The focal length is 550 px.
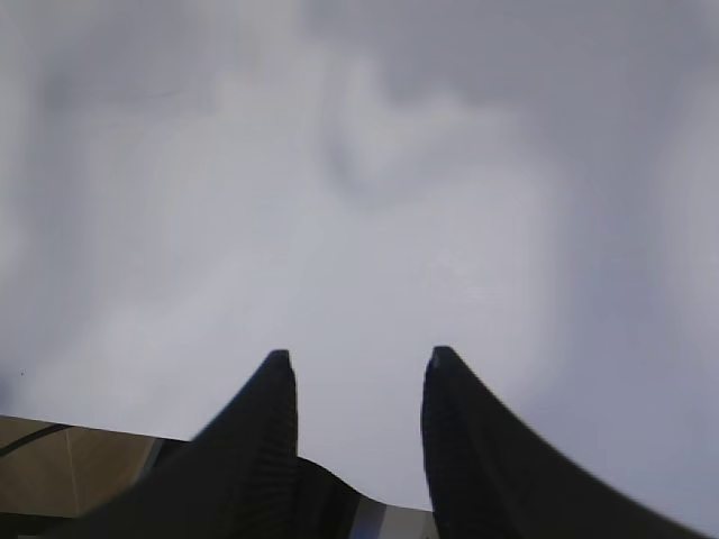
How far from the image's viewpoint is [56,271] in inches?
13.29

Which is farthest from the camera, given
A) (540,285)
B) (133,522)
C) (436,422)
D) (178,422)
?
(178,422)

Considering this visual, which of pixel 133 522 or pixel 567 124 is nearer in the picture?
pixel 133 522

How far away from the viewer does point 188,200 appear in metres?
0.307

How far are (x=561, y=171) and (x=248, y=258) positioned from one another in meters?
0.170

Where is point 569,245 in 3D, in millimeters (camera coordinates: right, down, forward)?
(102, -2, 273)

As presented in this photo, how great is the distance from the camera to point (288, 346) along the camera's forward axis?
0.320m

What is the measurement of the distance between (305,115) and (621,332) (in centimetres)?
19.4

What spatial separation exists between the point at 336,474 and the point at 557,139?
0.751ft

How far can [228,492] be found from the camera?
6.8cm

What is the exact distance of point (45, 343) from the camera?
35.4 centimetres

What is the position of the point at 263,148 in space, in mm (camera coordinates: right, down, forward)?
(-52, -53, 291)

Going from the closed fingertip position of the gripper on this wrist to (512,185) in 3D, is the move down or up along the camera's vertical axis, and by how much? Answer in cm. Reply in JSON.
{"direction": "up", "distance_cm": 5.6}

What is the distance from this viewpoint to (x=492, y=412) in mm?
89

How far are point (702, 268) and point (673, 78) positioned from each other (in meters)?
0.090

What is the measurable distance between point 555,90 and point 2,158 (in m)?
0.307

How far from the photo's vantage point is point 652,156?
255 mm

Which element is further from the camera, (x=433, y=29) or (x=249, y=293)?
(x=249, y=293)

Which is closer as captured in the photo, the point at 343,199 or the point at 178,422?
the point at 343,199

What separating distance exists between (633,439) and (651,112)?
6.61 inches

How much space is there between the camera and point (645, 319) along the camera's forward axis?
275mm

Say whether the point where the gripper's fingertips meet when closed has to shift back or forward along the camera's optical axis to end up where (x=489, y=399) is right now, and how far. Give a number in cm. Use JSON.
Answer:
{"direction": "back", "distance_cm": 2.8}

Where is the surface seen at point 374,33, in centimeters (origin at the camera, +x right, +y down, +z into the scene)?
(0.6, -10.3, 26.5)

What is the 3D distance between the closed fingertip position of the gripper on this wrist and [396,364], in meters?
0.193

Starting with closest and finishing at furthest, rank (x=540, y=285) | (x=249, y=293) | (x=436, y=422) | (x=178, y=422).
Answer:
(x=436, y=422) < (x=540, y=285) < (x=249, y=293) < (x=178, y=422)

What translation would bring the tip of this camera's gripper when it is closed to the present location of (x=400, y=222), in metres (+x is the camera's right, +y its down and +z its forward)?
(0.021, -0.039, 0.166)

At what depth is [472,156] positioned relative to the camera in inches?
10.67
